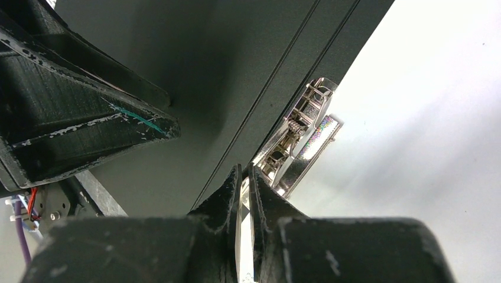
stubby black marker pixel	not visible
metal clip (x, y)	(301,138)
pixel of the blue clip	not visible
